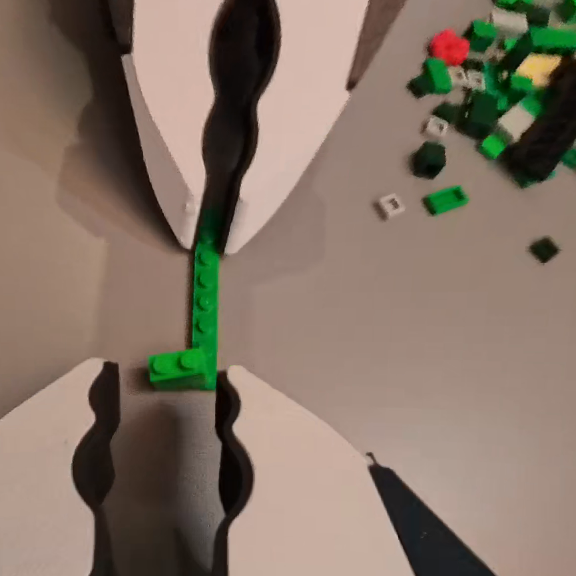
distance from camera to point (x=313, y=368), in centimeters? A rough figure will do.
18 centimeters

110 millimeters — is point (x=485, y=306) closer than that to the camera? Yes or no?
No

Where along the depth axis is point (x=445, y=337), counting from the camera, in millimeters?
202 millimeters

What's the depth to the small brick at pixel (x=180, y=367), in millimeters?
148 millimeters

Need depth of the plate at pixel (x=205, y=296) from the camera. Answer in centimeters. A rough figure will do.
17 centimeters

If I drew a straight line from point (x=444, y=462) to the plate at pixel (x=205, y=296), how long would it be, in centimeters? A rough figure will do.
9 centimeters

